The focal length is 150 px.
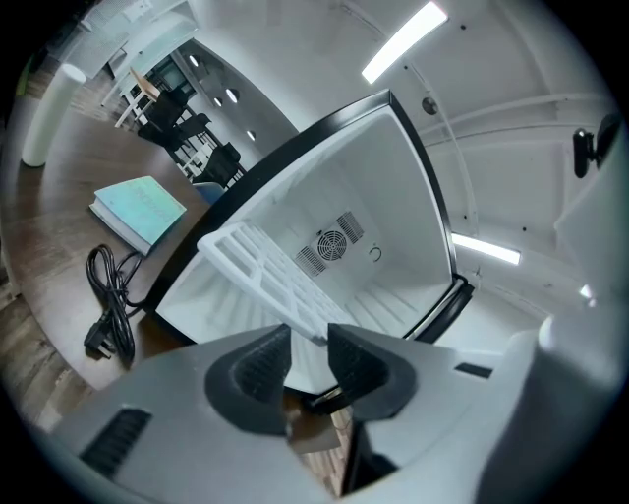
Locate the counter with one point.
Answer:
[49, 226]

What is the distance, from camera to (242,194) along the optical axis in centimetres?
12.9

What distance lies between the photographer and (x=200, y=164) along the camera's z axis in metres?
1.897

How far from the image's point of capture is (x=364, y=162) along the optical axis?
0.828 ft

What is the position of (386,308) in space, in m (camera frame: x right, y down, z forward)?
(0.182, 0.143, 0.335)

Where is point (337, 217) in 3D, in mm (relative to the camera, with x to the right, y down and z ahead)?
(61, -88, 371)

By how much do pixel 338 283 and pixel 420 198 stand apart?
0.305m

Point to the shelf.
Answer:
[259,272]

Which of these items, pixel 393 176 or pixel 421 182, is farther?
pixel 393 176

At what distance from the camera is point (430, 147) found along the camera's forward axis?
161.1cm

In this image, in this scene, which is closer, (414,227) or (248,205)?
(248,205)

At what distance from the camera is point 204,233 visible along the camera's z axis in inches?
5.05

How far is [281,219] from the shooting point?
1.110 feet

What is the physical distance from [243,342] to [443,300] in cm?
40.2

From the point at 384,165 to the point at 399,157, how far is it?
0.037 m

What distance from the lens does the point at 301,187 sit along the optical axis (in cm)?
32.6

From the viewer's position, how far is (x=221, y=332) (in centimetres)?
20.8

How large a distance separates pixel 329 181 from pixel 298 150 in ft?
0.745

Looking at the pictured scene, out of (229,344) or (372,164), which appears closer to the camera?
(229,344)
